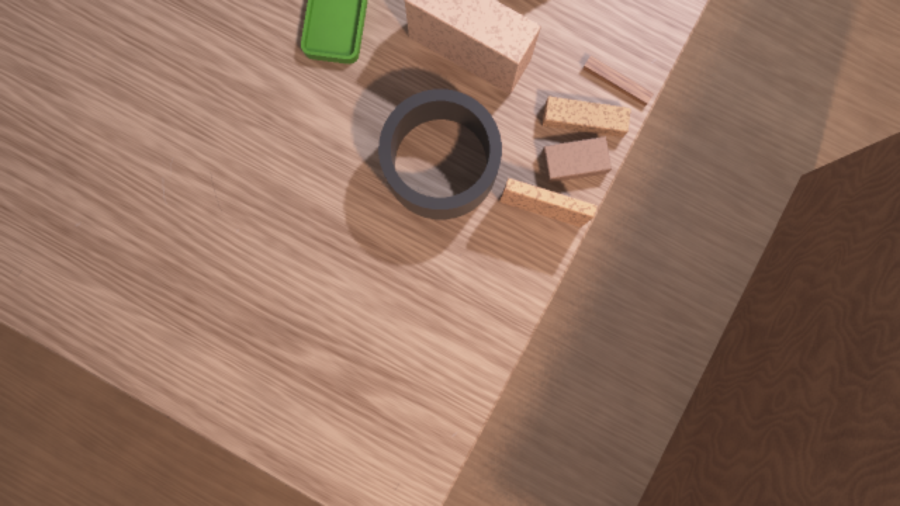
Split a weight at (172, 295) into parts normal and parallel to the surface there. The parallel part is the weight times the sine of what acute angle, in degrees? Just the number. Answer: 0
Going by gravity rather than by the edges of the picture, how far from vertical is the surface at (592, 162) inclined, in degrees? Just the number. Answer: 90
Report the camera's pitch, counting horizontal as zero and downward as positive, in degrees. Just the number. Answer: 83
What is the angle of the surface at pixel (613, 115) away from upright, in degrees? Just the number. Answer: 90
